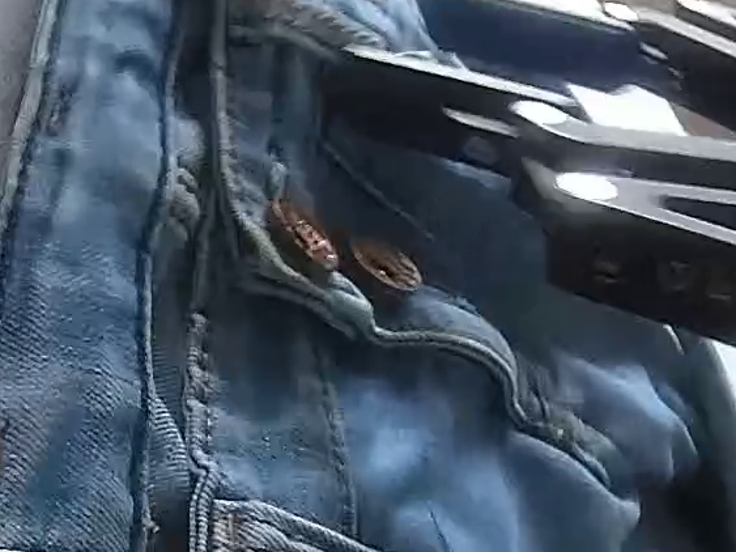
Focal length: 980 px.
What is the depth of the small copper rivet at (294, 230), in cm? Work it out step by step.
Actual span ≈ 1.8 cm
Endpoints: (269, 205), (334, 270)
Span in pixels = sqrt((334 - 269)^2 + (270 - 205)^2) = 92 px
Distance from the camera = focal length * actual span / span in pixels = 980 * 1.8 / 92 = 19.2 cm
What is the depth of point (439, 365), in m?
0.21
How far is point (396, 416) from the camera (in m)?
0.19
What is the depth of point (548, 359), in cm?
25.7
